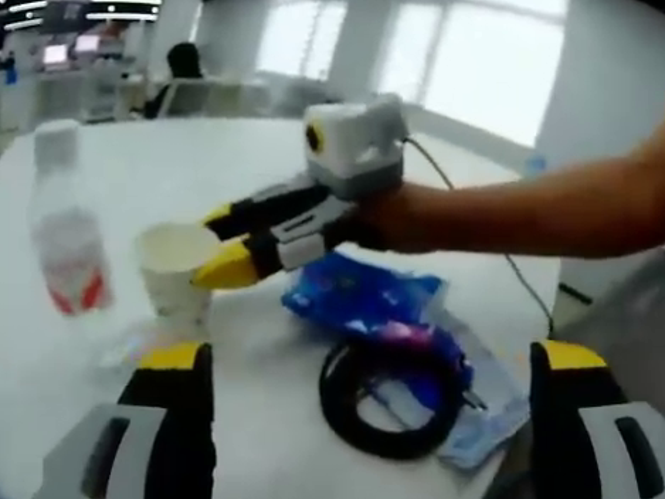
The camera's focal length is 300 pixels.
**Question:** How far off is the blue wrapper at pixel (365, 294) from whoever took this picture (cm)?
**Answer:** roughly 26.4 centimetres

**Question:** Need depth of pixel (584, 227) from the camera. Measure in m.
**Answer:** roughly 0.197 metres

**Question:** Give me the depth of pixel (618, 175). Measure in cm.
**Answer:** roughly 17.9 centimetres

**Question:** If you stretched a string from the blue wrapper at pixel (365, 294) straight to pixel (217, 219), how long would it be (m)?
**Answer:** roughly 0.145 metres

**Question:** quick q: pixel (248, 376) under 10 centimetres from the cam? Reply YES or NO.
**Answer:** NO

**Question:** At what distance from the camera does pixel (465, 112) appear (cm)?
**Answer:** roughly 219.2 centimetres

